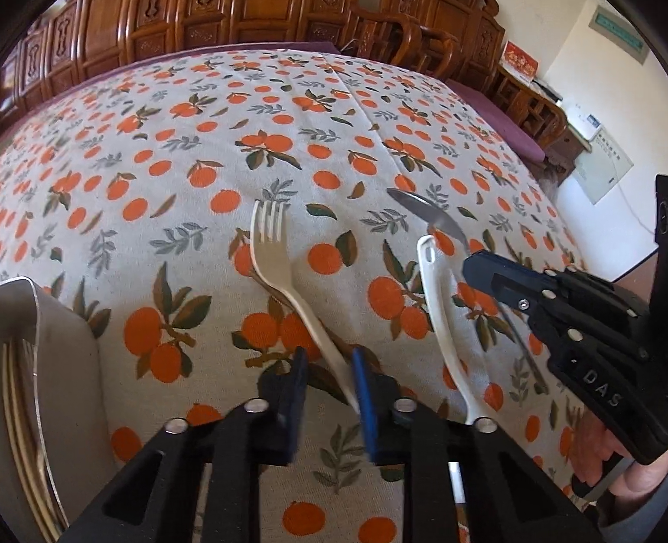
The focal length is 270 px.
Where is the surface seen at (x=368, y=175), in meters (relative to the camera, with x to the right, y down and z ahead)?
(0.029, -0.080, 0.210)

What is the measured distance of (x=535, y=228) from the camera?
25.1 cm

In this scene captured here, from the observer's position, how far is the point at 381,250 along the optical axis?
0.569 feet

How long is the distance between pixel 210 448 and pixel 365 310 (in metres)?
0.108

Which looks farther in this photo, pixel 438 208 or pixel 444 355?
pixel 438 208

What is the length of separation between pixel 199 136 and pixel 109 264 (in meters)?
0.139

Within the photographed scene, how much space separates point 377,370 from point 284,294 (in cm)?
6.4

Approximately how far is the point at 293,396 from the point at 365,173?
0.183m

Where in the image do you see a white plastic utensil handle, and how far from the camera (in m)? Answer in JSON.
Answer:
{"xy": [440, 315], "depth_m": 0.156}

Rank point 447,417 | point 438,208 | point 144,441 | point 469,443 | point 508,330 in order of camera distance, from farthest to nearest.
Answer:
point 438,208 > point 508,330 > point 447,417 > point 144,441 > point 469,443

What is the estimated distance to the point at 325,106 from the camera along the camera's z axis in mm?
261

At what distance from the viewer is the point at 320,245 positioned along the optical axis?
16.4cm

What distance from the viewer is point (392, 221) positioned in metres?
0.189

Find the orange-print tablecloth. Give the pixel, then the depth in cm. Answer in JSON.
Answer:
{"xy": [228, 137], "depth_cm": 20.2}

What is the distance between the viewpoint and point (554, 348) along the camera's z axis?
74 mm

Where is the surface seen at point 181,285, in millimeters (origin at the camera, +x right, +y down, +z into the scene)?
(-85, 7, 132)

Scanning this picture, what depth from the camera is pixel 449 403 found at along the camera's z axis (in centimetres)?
13.1

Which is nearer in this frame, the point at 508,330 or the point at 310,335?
the point at 310,335

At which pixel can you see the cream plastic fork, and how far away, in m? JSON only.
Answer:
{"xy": [274, 260], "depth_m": 0.145}

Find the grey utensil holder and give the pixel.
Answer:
[59,341]

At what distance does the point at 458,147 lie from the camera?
0.288m
